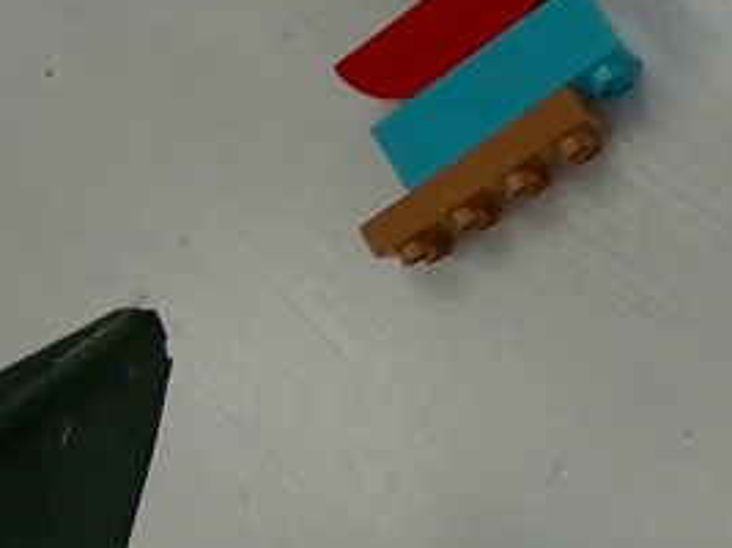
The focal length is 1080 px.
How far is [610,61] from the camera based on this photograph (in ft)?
0.81

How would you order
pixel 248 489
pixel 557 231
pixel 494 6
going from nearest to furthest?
1. pixel 494 6
2. pixel 557 231
3. pixel 248 489

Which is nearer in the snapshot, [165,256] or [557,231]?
[557,231]

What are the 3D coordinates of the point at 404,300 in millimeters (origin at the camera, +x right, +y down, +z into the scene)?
(11, 7, 299)

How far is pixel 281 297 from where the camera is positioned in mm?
314

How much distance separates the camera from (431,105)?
260 mm

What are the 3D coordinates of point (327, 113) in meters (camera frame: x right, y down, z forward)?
(-0.010, -0.046, 0.306)

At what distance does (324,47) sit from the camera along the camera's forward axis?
1.002 ft

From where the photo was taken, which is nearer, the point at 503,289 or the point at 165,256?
the point at 503,289

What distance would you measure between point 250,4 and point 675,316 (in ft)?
0.49

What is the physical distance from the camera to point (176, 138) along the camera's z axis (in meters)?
0.33

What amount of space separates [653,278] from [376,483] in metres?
0.10

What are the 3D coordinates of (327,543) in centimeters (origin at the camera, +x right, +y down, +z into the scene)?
(-1.0, 7.5, 31.2)

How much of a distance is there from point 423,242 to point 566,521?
8.3cm

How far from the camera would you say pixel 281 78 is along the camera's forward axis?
0.31 meters

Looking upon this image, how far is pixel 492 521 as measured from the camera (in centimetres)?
29.2

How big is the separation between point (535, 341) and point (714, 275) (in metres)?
0.05

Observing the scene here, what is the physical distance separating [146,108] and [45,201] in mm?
46

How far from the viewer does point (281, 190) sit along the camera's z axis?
313 millimetres

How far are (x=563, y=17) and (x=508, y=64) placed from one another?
17 millimetres

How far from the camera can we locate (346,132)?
0.997 ft

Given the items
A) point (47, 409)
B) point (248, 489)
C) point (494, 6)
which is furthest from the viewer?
point (248, 489)
